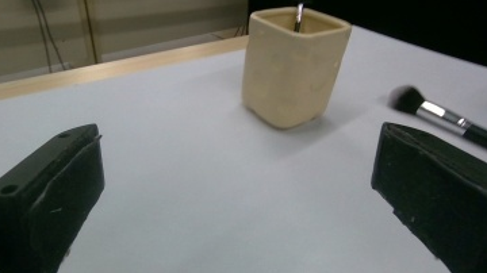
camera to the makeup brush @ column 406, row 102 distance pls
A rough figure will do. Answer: 36 centimetres
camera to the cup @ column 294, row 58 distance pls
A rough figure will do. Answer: 27 centimetres
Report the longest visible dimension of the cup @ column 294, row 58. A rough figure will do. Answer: 14 centimetres
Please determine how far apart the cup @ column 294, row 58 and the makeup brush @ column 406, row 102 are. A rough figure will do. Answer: 19 centimetres
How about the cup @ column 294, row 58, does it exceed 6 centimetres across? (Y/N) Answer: Y
